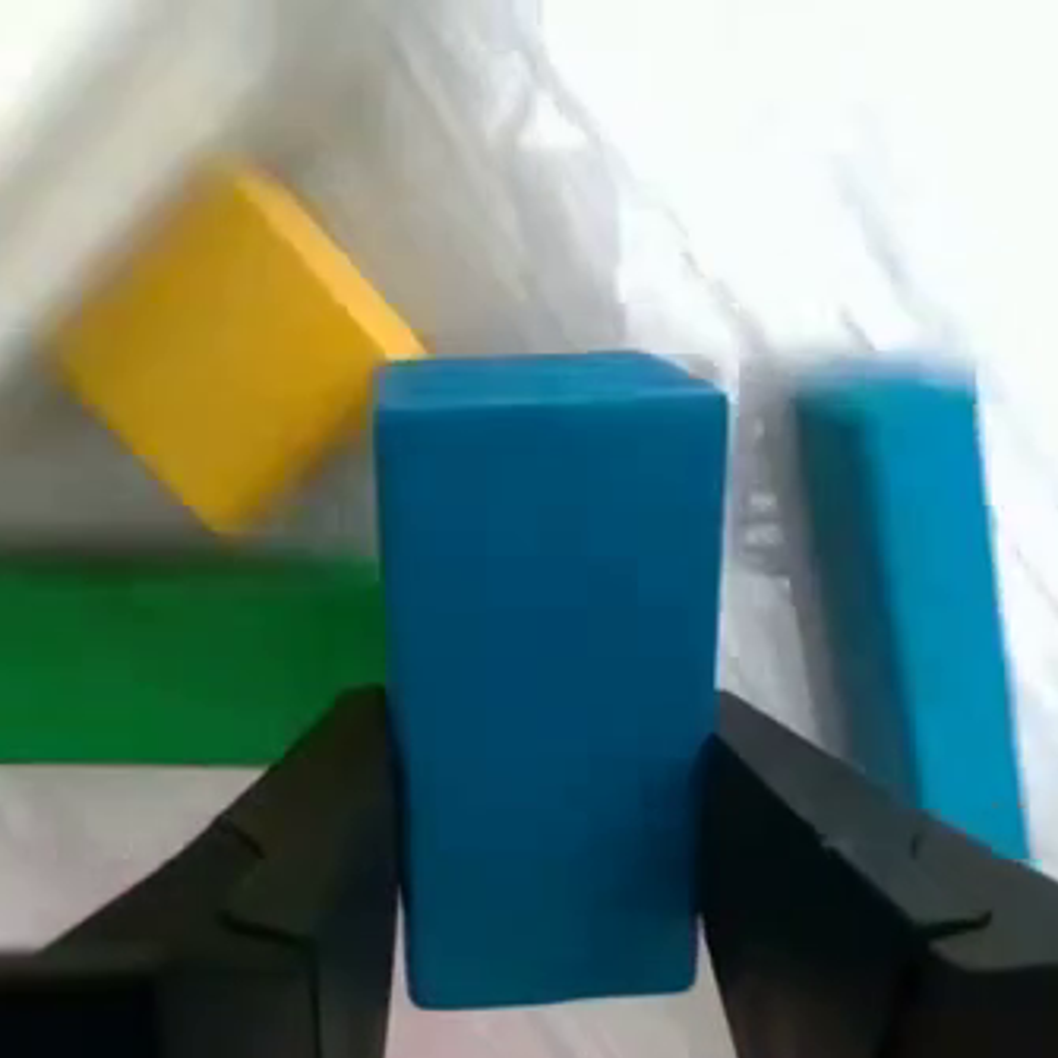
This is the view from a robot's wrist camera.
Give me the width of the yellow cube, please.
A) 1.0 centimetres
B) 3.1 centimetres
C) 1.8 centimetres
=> B)
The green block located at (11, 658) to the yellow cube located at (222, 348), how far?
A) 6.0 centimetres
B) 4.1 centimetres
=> A)
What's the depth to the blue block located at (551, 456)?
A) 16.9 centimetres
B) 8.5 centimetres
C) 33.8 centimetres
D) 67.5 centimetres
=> B)
